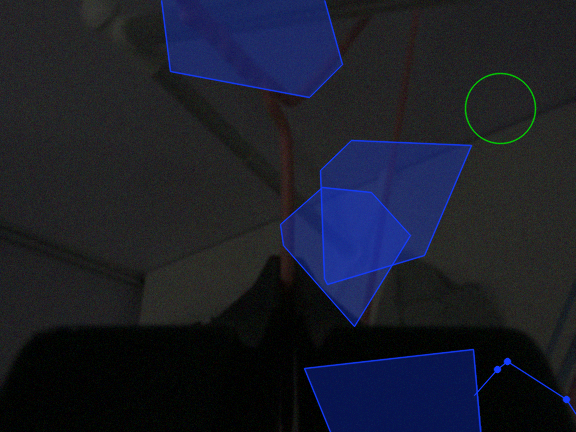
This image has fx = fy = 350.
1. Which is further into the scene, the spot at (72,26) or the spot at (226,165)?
The spot at (226,165) is more distant.
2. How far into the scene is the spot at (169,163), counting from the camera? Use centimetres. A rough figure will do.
It's 63 centimetres away.
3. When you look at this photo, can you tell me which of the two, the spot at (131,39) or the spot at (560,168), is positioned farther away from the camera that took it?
Looks like the spot at (560,168).
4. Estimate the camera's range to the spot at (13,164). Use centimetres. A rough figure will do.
Depth: 60 centimetres.
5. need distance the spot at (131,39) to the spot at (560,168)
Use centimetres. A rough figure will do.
approx 63 centimetres
